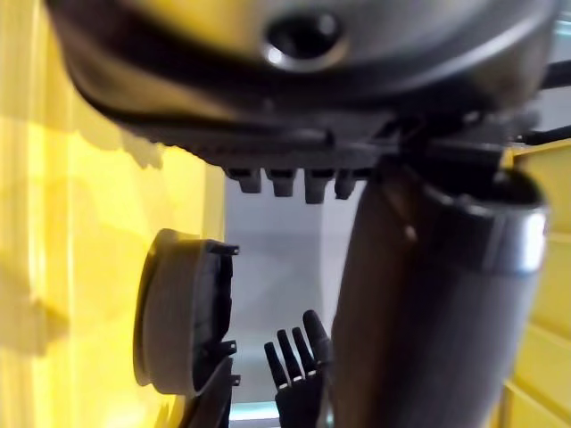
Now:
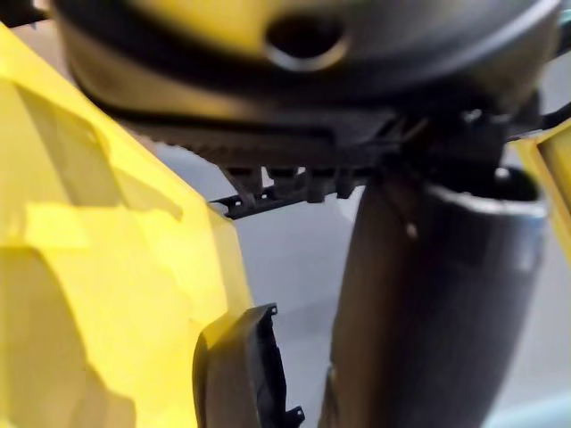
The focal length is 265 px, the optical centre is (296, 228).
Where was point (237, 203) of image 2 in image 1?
hidden
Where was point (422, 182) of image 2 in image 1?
on the gripper
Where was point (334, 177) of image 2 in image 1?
on the gripper
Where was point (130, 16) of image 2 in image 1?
on the gripper
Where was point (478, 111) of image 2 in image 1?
on the gripper
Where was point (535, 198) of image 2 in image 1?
on the gripper
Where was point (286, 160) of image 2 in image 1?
on the gripper
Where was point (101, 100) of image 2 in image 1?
on the gripper
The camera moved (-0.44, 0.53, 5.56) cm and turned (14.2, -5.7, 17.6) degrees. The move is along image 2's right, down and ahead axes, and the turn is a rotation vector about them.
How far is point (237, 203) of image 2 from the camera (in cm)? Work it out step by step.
In image 1: hidden, so can't triangulate
Depth by eye: about 53.7 cm
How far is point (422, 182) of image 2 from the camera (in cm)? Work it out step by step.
In image 1: it moves with the camera, so can't triangulate
Depth by eye: about 4.6 cm
